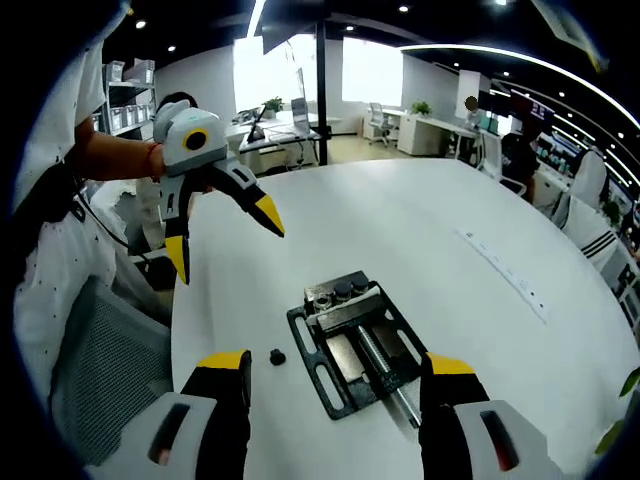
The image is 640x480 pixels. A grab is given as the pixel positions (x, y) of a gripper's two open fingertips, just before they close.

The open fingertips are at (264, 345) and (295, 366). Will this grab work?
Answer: Yes

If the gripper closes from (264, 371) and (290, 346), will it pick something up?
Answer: Yes

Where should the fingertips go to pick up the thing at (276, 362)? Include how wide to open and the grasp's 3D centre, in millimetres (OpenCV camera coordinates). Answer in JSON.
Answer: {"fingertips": [[255, 354], [302, 359]], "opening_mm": 58, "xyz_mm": [-61, 124, 225]}

